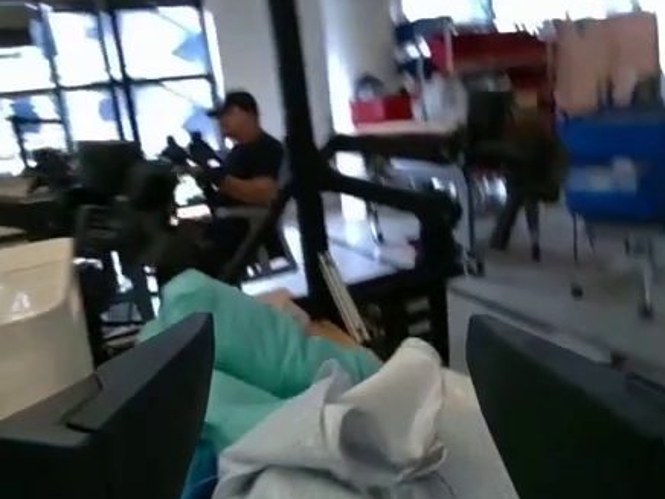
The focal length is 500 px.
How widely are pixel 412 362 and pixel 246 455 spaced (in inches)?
4.86

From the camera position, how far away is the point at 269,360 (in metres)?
0.474

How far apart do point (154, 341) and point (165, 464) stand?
21 mm

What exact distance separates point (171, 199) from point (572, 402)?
591 millimetres

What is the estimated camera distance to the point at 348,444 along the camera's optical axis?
0.249 m

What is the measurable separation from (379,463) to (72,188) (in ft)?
1.717

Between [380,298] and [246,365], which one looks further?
[380,298]

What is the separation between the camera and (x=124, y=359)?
75mm

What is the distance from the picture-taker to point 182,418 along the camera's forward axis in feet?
0.270

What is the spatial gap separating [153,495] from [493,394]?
0.204 feet

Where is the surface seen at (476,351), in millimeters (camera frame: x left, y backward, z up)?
(-29, -102, -21)

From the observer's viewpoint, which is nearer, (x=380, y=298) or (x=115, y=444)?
(x=115, y=444)

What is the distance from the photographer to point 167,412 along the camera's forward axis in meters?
0.076

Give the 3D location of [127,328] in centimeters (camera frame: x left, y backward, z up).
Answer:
(31.1, -72.5, -12.0)

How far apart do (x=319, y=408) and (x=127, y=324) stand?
0.530 m

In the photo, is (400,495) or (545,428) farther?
(400,495)

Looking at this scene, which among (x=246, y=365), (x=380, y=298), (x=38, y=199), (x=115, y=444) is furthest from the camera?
(x=380, y=298)

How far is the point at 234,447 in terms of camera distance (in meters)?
0.327

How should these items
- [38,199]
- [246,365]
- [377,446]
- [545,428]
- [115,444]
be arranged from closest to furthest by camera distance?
[115,444] < [545,428] < [377,446] < [246,365] < [38,199]

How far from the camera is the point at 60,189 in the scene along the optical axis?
0.601m

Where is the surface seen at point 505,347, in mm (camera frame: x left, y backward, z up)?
(-31, -91, -17)

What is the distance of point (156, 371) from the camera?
0.072m

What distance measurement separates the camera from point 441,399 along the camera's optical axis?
284mm
